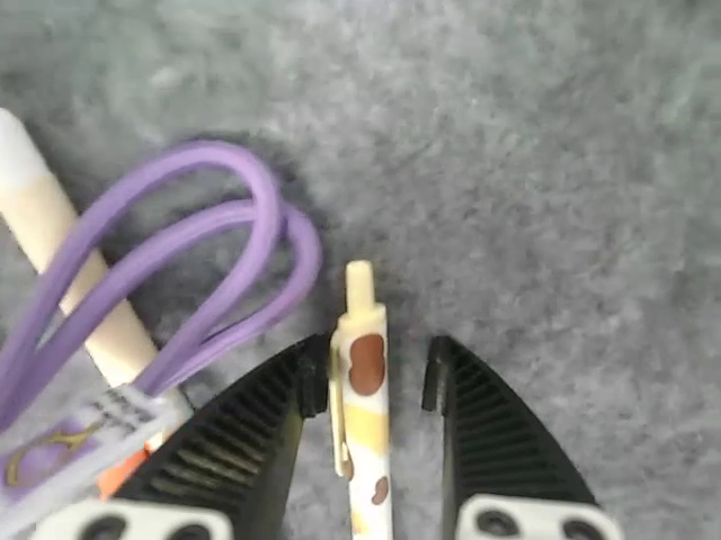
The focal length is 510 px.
Q1. Please report the distance between the lens and the spot at column 550, row 366.
A1. 12.3 cm

Q2. What depth does the camera see the spot at column 486, row 46 at?
A2. 10.1 cm

Q3. Give the depth of the spot at column 649, row 113 relative to the camera.
A3. 10.4 cm

Q4. Measure how far the spot at column 139, row 168 and the spot at column 649, row 113 are from each other.
A4. 10.6 cm

Q5. which one is more distant the spot at column 401, row 378 or the spot at column 185, row 34
A5. the spot at column 401, row 378

Q6. What is the depth value of the spot at column 136, row 480?
A6. 8.2 cm

